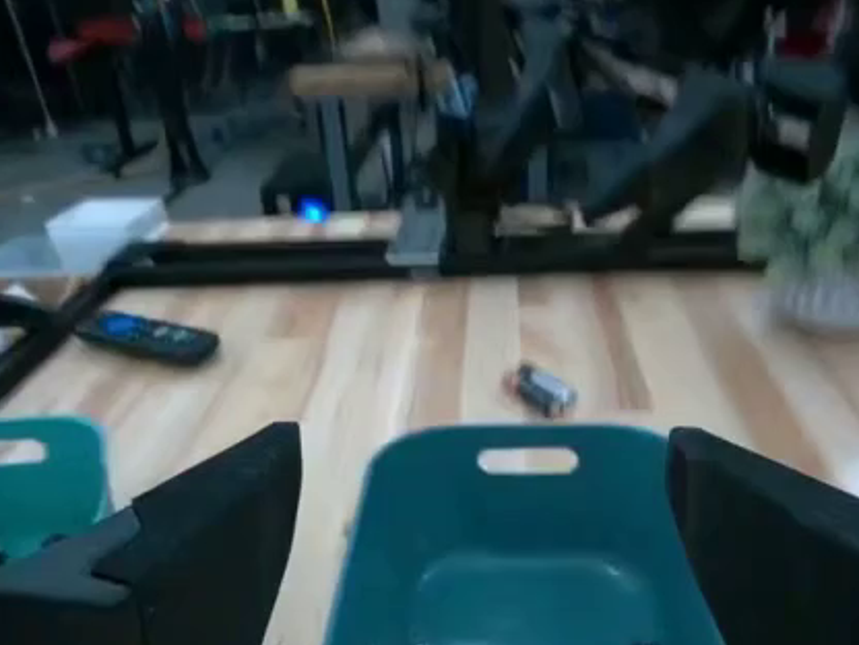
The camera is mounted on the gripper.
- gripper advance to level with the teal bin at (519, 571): 0.18 m
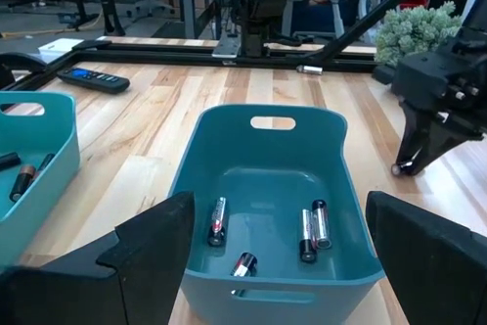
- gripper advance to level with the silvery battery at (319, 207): 0.17 m
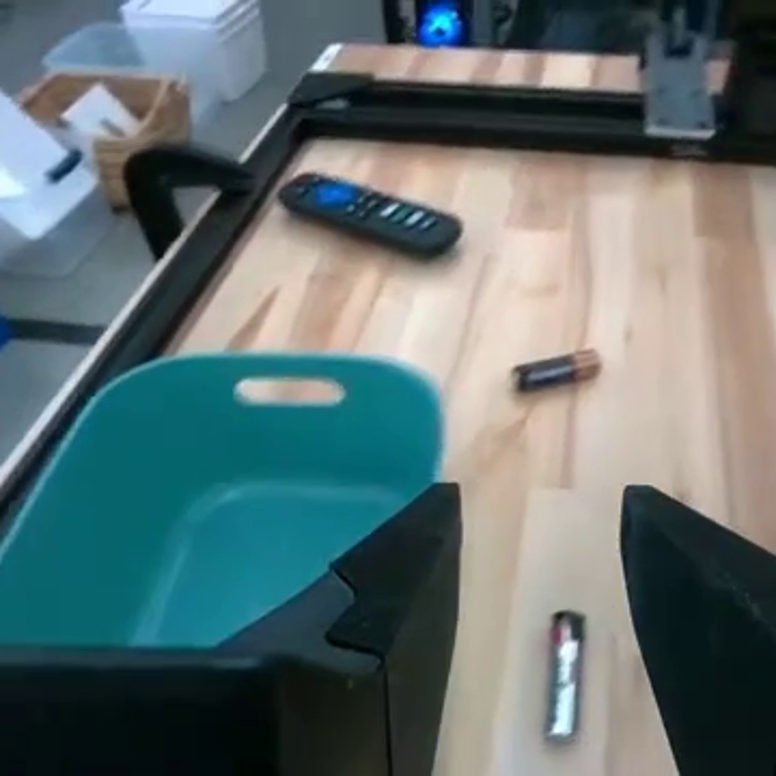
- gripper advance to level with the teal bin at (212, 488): 0.20 m
